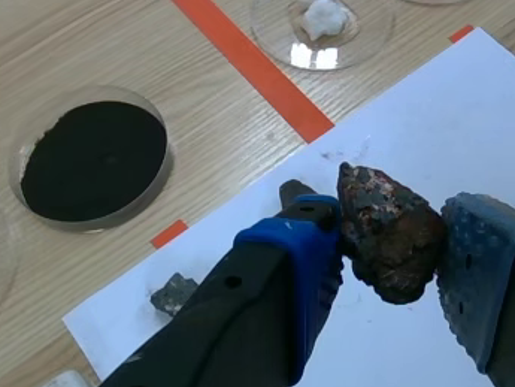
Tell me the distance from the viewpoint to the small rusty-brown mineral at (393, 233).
13.9 centimetres.
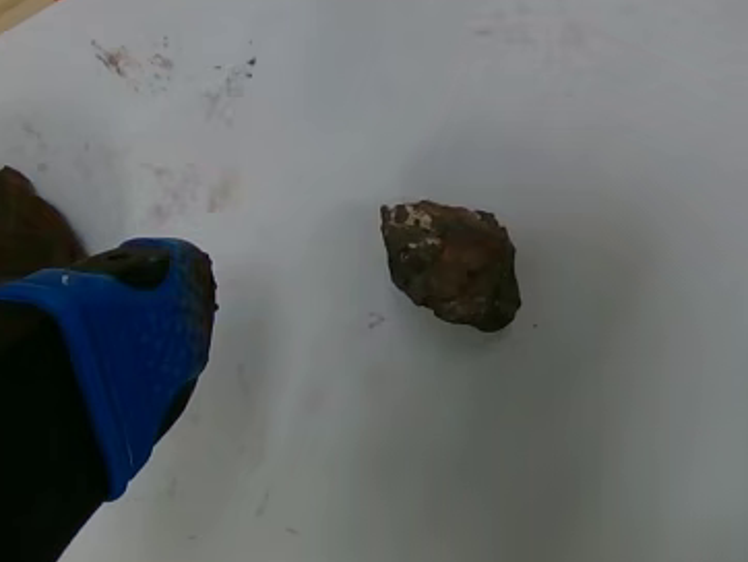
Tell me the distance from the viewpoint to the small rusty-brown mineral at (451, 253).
13.1 centimetres.
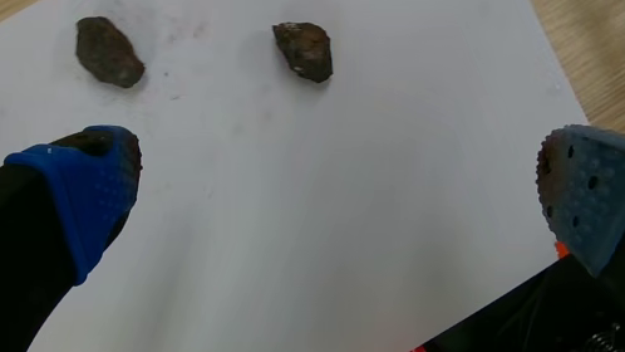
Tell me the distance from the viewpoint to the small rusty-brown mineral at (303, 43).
18.7 centimetres.
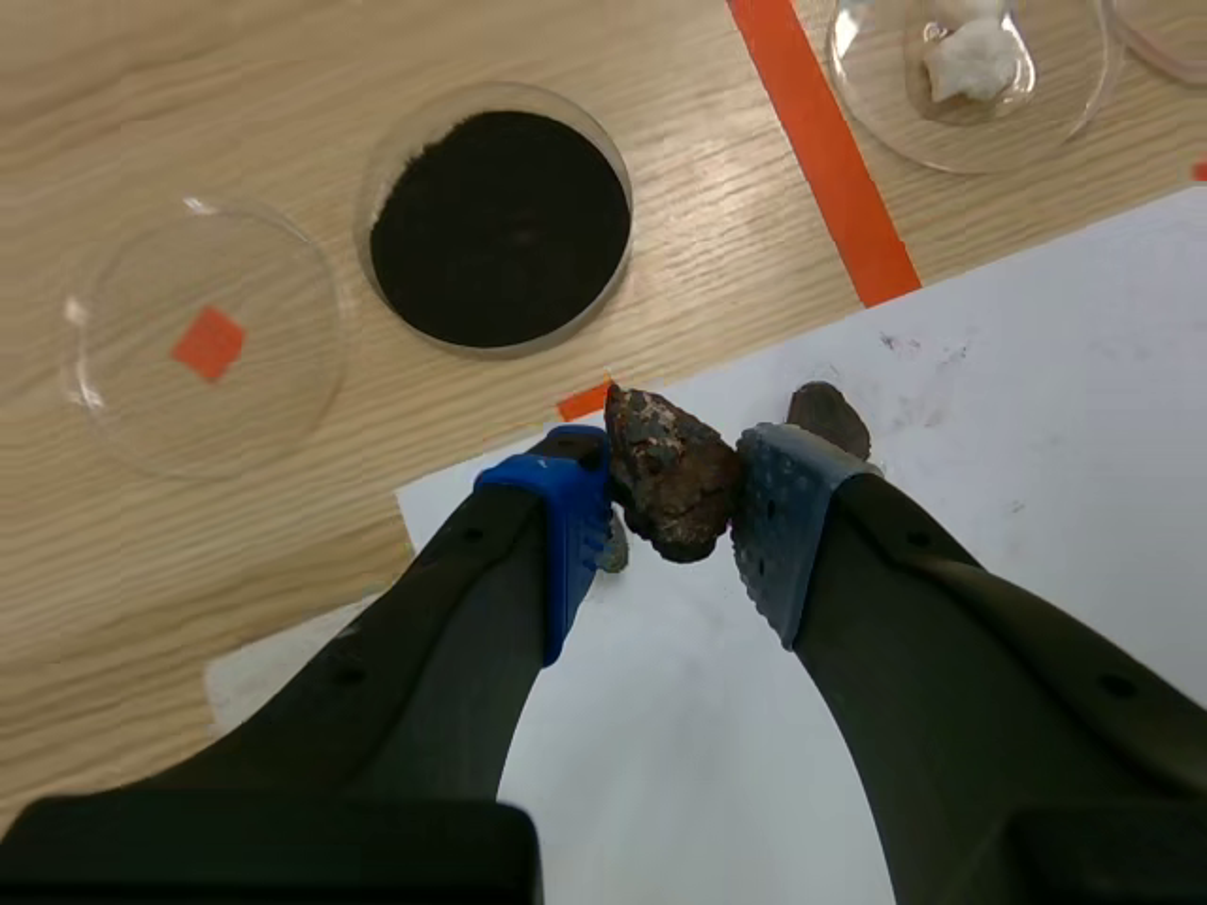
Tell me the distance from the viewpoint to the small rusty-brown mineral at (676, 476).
13.7 centimetres.
